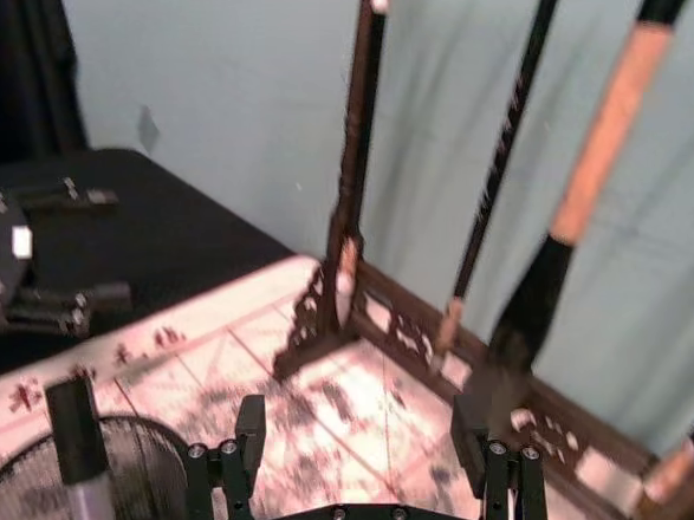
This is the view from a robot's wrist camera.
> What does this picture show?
A blurry close view of a dark carved wooden rack with large brushes hanging from it, standing on a white patterned surface in front of a pale blue wall, with black gripper jaws at the bottom.
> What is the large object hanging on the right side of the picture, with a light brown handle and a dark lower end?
A large brush
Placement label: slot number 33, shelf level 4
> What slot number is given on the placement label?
The slot number is 33.
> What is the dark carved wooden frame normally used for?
It is used for hanging and holding brushes.
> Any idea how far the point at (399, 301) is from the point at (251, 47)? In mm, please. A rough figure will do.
328 mm.
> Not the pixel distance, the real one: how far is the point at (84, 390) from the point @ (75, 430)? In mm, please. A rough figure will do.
17 mm.
